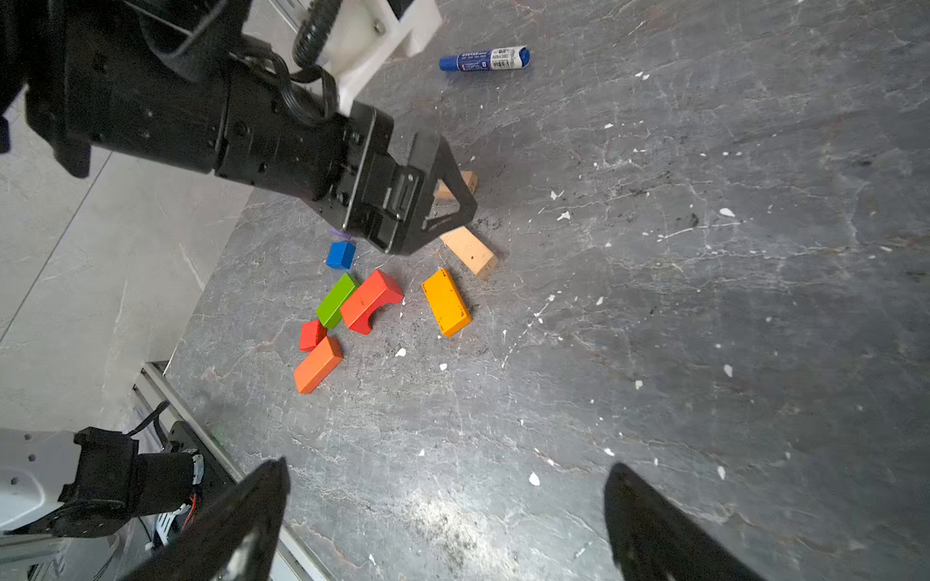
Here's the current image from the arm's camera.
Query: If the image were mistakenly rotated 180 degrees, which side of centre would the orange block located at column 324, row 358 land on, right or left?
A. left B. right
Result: B.
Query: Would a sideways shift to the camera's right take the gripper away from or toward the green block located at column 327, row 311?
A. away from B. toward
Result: A.
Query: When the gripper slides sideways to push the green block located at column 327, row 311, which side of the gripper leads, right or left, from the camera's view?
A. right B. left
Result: B.
